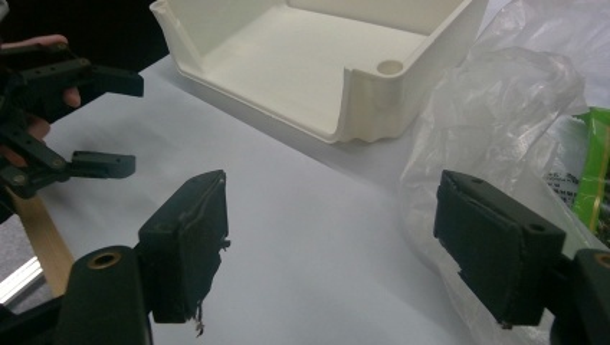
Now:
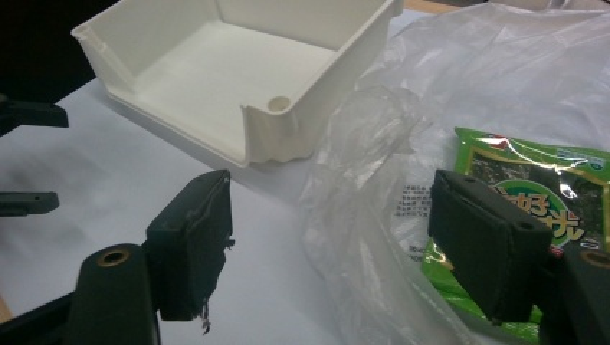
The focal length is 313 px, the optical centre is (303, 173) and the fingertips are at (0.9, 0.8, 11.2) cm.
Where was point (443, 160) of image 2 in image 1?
[562, 144]
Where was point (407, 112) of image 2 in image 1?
[561, 72]
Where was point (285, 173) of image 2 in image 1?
[371, 153]
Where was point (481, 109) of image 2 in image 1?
[601, 92]
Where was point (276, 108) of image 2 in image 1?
[388, 71]
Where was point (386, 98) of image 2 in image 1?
[524, 60]
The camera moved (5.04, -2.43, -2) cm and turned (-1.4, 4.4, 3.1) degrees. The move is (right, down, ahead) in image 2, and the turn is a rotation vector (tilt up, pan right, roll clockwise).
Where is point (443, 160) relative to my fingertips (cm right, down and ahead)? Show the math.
Same point in image 1: (562, 144)
Lens distortion: small
Without the rotation = (562, 144) rotated by (1.4, -4.4, -3.1) degrees = (523, 126)
Shift in x = 523 - 443 = 80 px
Pixels from centre = 523 - 303 = 220 px
Depth = (focal length * move right - pixels from centre * move ahead) / shift = (313 * 5.04 - 220 * (-2)) / 80 = (1577.52 - (-440)) / 80 = 2017.52 / 80 = 25.2 cm
Right of the camera = (x - centre x) * depth / focal length = (443 - 303) * 25.2 / 313 = 11.3 cm
Down from the camera = (y - centre y) * depth / focal length = (160 - 173) * 25.2 / 313 = -1.0 cm
Offset = (right, down, depth) - fingertips = (11.3, -1.0, 25.2) - (0.9, 0.8, 11.2) = (10.4, -1.8, 14.0) cm
Would the fingertips close on that exact spot? no
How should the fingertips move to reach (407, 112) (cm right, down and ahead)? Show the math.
Same point in image 1: (561, 72)
Lens distortion: small
Without the rotation = (561, 72) rotated by (1.4, -4.4, -3.1) degrees = (519, 57)
Shift in x = 519 - 407 = 112 px
Pixels from centre = 519 - 303 = 216 px
Depth = (focal length * move right - pixels from centre * move ahead) / shift = (313 * 5.04 - 216 * (-2)) / 112 = (1577.52 - (-432)) / 112 = 2009.52 / 112 = 17.9 cm
Right of the camera = (x - centre x) * depth / focal length = (407 - 303) * 17.9 / 313 = 5.9 cm
Down from the camera = (y - centre y) * depth / focal length = (112 - 173) * 17.9 / 313 = -3.5 cm
Offset = (right, down, depth) - fingertips = (5.9, -3.5, 17.9) - (0.9, 0.8, 11.2) = (5.0, -4.3, 6.7) cm
Would the fingertips close on that exact spot? no
